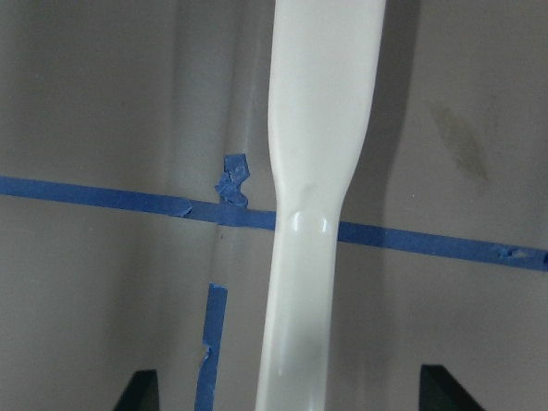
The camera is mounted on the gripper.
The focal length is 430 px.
How far must the end effector move forward until its tips are level with the blue tape grid at (217, 213)? -> About 6.3 cm
Up or down in the image to point at the blue tape grid at (217, 213)? -> Up
I need to line up with the blue tape grid at (217, 213). How far sideways? -> Left 3.0 cm
